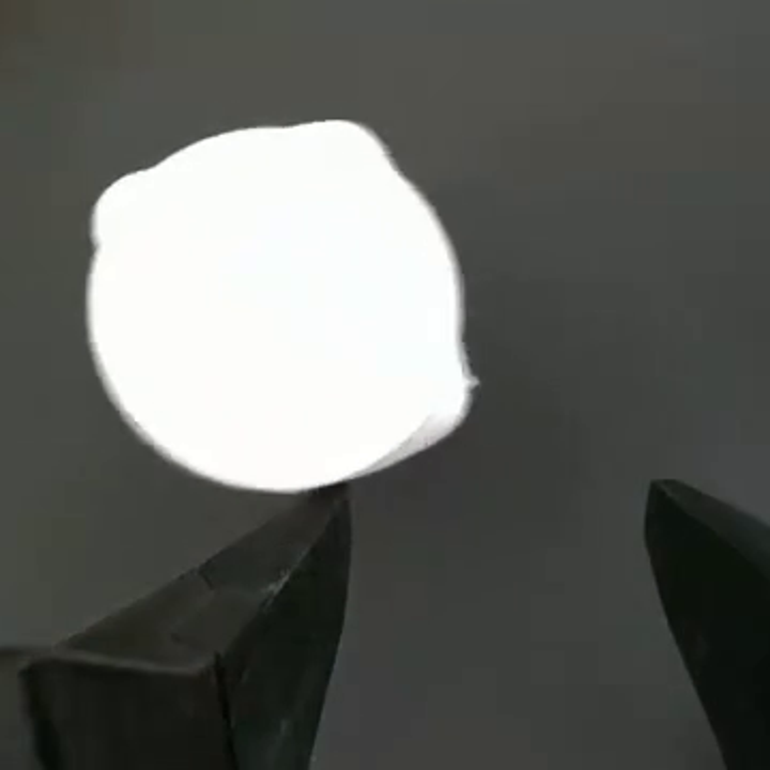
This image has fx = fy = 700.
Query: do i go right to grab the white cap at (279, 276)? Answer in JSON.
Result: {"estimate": false}
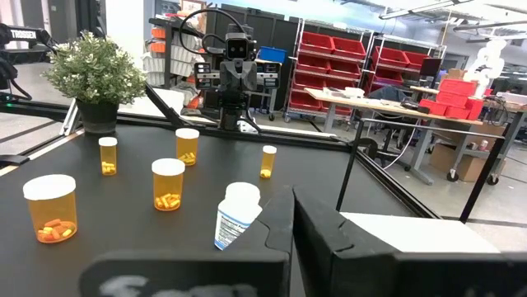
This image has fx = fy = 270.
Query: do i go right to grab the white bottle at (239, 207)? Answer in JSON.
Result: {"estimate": false}
